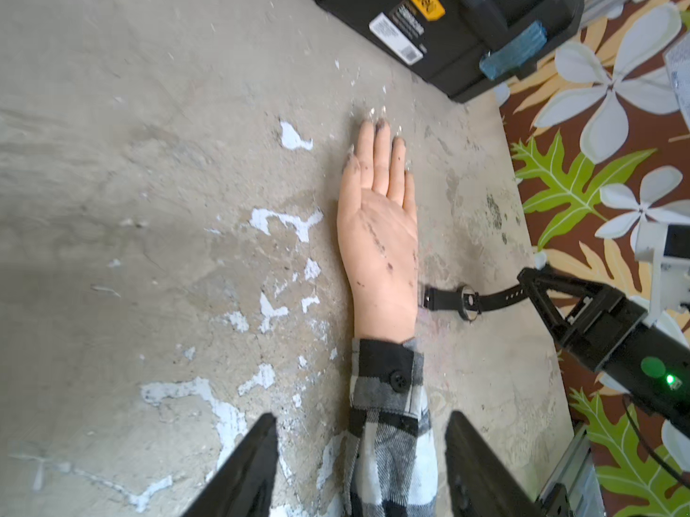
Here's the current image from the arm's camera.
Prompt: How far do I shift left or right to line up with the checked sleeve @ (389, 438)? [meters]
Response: right by 0.014

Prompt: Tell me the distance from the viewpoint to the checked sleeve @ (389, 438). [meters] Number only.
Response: 0.189

